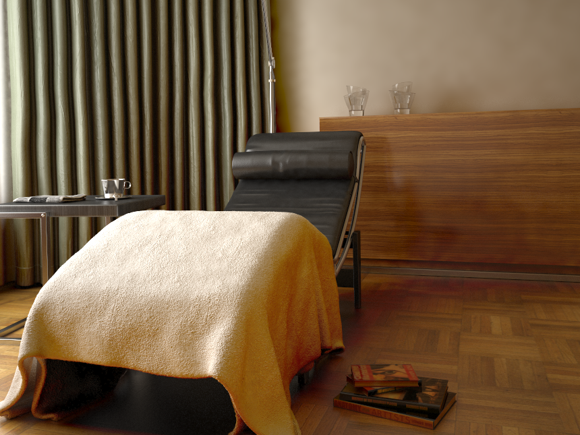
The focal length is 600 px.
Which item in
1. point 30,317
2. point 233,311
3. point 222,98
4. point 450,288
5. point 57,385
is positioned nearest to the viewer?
point 233,311

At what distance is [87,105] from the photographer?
128 inches

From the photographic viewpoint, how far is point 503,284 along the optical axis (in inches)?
122

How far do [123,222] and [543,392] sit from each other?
1328 mm

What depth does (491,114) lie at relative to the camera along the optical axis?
315cm

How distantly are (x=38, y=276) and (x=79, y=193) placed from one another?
0.50 m

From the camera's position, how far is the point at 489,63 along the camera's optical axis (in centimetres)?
353

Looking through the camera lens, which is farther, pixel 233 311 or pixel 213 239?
pixel 213 239

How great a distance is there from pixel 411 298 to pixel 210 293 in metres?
1.61

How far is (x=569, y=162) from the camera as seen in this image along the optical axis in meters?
3.06

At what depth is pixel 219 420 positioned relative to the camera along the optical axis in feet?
5.24

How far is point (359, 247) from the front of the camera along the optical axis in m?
2.68

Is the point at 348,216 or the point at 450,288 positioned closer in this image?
the point at 348,216

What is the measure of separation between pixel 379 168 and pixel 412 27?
981 millimetres

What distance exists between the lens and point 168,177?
3.52 m

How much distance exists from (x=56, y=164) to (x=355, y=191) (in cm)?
164

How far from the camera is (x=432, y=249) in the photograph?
3.31 metres

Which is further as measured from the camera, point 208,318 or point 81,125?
point 81,125

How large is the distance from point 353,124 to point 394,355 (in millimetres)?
1636

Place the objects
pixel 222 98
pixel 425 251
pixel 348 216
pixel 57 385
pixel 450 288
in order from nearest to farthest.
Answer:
pixel 57 385
pixel 348 216
pixel 450 288
pixel 425 251
pixel 222 98

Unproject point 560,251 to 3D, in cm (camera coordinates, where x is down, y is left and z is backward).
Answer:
(18, -140, -313)

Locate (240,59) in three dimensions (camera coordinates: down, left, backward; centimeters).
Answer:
(-97, 30, -360)

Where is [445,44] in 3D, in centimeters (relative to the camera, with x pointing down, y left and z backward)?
(-106, -95, -359)
